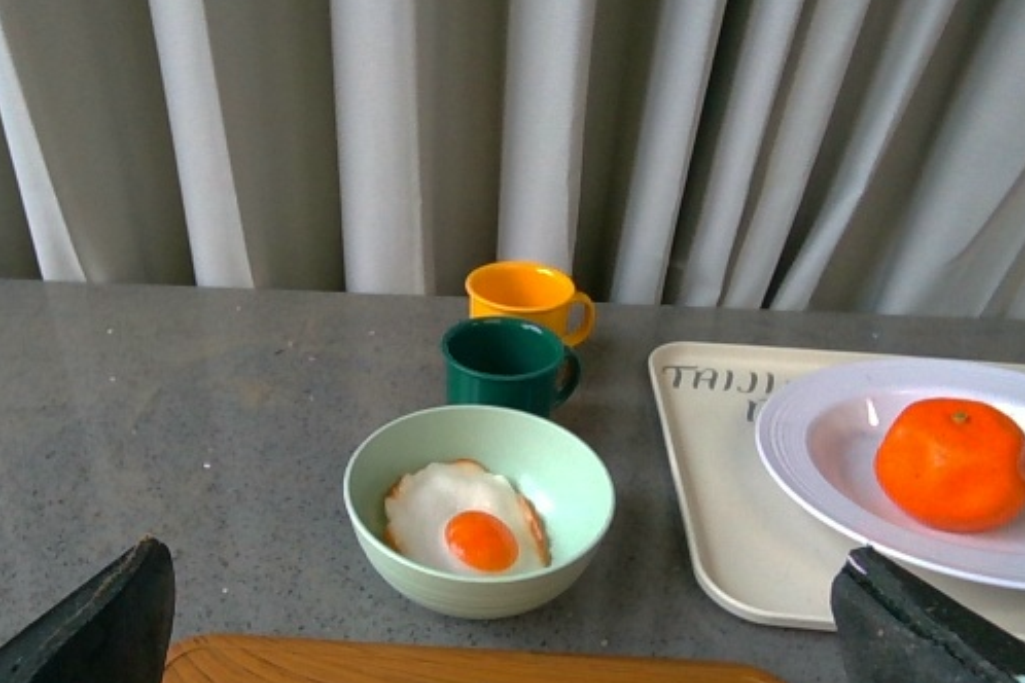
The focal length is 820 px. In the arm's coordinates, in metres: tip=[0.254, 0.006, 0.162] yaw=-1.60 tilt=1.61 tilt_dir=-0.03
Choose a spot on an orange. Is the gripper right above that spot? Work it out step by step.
Orange: at (953, 461)
Where the gripper would land: below the image
Error right in the image ~ 0.268 m
Error up in the image ~ 0.270 m
Image right, in the arm's axes = (cos(yaw), sin(yaw)) = (cos(-1.60), sin(-1.60)) = (-0.029, -1.000)
Image up, in the arm's axes = (-sin(yaw), cos(yaw)) = (1.000, -0.029)
Move = error right * image right + error up * image up = 0.268 * (-0.029, -1.000) + 0.270 * (1.000, -0.029) = (0.262, -0.276) m
Goal = tip + move = (0.254, 0.006) + (0.262, -0.276) = (0.516, -0.270) m
Distance to move = sqrt(0.262**2 + (-0.276)**2) = 0.381 m
Lined up (within 0.02 m)? 0.381 >= 0.02, so no
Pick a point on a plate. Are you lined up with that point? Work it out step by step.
Plate: at (826, 478)
Where the gripper would land: below the image
Error right in the image ~ 0.234 m
Error up in the image ~ 0.317 m
Image right, in the arm's axes = (cos(yaw), sin(yaw)) = (cos(-1.60), sin(-1.60)) = (-0.029, -1.000)
Image up, in the arm's axes = (-sin(yaw), cos(yaw)) = (1.000, -0.029)
Move = error right * image right + error up * image up = 0.234 * (-0.029, -1.000) + 0.317 * (1.000, -0.029) = (0.310, -0.243) m
Goal = tip + move = (0.254, 0.006) + (0.310, -0.243) = (0.564, -0.237) m
Distance to move = sqrt(0.310**2 + (-0.243)**2) = 0.394 m
Lined up (within 0.02 m)? 0.394 >= 0.02, so no
